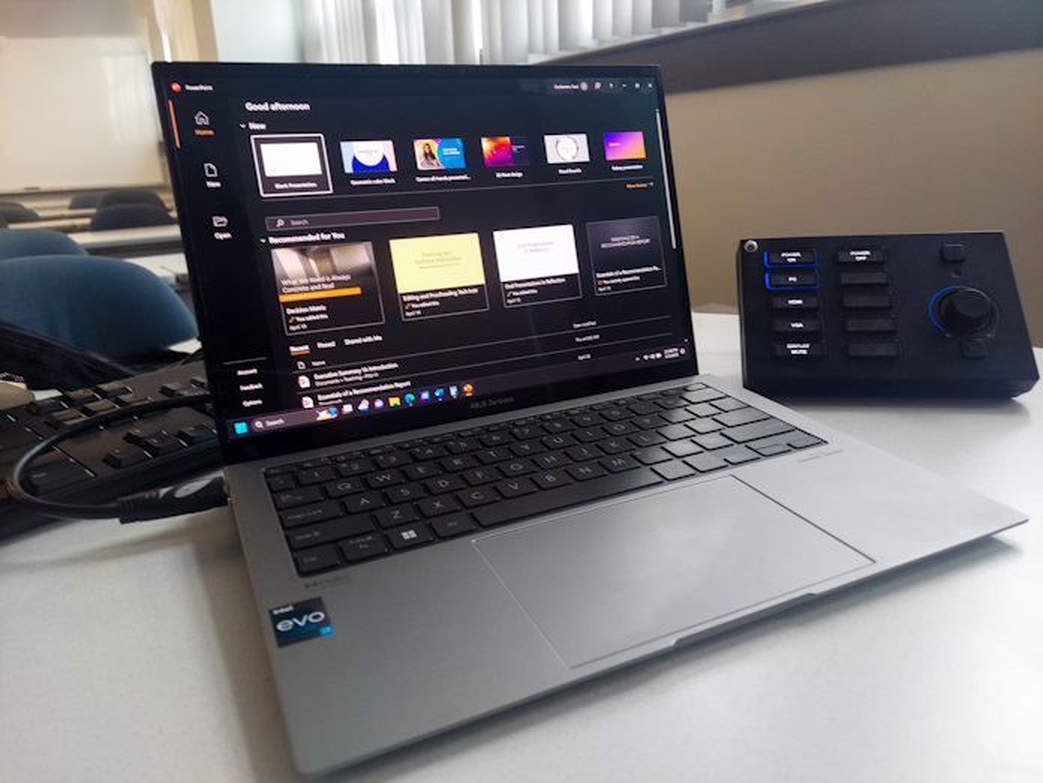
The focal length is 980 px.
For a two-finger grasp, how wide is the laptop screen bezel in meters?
Roughly 0.280 meters
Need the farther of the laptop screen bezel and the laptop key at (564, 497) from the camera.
The laptop screen bezel
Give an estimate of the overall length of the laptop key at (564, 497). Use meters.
Roughly 0.085 meters
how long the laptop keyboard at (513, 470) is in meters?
Roughly 0.262 meters
